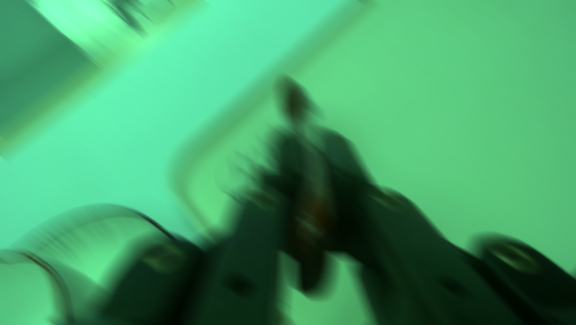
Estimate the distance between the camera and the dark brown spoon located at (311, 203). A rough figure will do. The camera is 8 centimetres from the dark brown spoon located at (311, 203).
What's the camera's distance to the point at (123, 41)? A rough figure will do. It's 191 centimetres away.
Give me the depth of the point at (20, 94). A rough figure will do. 134 centimetres from the camera.
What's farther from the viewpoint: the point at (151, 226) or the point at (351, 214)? The point at (151, 226) is the more distant one.
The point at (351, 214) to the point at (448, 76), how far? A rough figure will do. It comes to 18 centimetres.
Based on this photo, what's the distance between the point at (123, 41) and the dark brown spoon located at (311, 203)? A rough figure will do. Close to 227 centimetres.
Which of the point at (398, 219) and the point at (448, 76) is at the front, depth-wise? It looks like the point at (398, 219) is nearer.
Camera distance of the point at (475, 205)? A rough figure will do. The depth is 16 centimetres.
